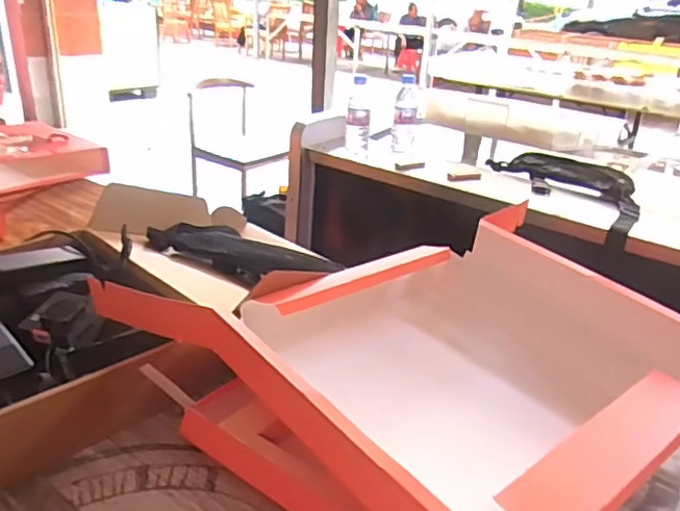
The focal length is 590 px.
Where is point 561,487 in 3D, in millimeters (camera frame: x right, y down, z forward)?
(182, 190, 481)

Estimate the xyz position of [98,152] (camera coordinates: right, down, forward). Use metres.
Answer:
(-0.602, -0.257, 1.464)

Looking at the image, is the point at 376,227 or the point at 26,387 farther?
the point at 376,227

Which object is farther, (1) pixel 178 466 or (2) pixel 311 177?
(2) pixel 311 177

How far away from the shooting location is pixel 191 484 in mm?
581

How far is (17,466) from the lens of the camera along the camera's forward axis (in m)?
0.563

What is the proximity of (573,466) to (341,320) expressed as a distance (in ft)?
1.122

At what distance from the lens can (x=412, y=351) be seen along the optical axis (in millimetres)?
765

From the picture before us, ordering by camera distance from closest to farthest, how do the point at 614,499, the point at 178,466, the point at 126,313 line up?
the point at 614,499, the point at 178,466, the point at 126,313

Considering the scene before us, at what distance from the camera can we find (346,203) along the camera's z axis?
235.8 centimetres

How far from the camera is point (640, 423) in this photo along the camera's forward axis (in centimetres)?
56.1

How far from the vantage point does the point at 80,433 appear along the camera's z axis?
60.1 cm

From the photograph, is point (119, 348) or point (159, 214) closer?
point (119, 348)

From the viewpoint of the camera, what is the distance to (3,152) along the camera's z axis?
1302 mm

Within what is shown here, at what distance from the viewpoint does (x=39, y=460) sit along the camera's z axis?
0.576 m

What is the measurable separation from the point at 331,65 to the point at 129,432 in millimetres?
2217

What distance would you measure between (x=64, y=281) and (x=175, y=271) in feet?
0.483

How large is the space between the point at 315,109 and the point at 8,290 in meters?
2.181

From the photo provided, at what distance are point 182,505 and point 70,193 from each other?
982mm

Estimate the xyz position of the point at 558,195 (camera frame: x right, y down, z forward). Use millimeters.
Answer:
(455, -126, 1219)

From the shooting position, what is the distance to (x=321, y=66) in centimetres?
259.2

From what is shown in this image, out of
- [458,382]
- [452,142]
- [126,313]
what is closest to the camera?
[126,313]

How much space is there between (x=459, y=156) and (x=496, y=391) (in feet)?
5.117
